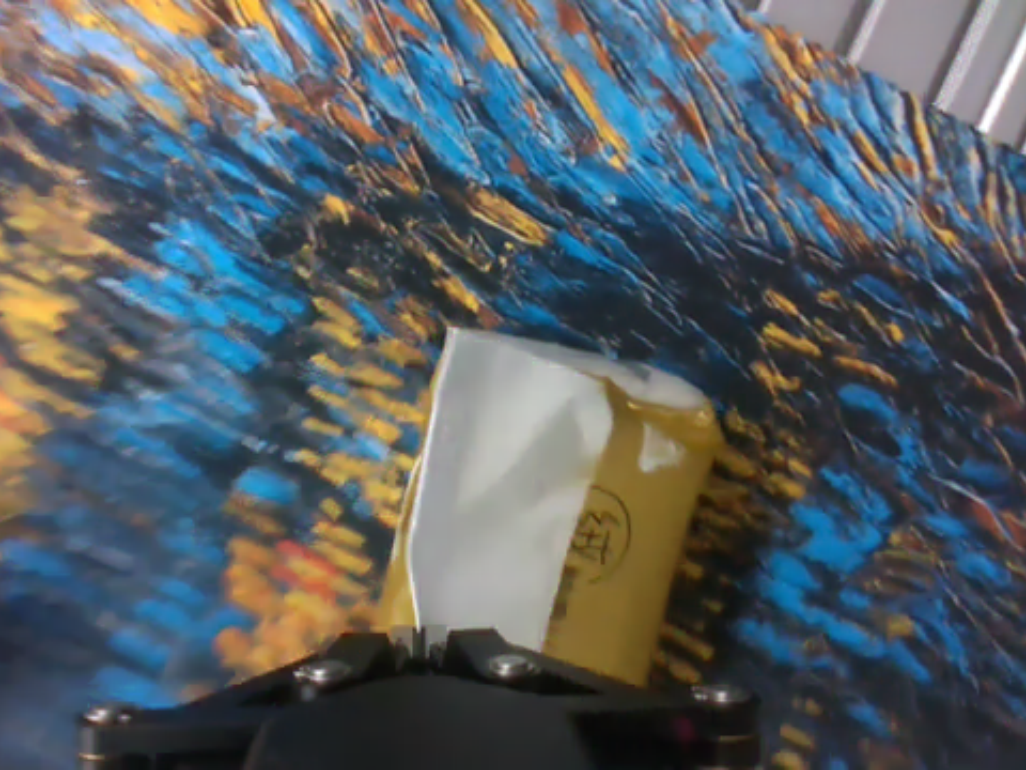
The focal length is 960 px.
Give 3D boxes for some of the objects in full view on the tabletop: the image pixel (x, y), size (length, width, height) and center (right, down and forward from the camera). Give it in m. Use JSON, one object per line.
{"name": "yellow and white package", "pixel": [552, 490], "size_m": [0.115, 0.107, 0.078], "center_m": [0.013, 0.041, 0.378]}

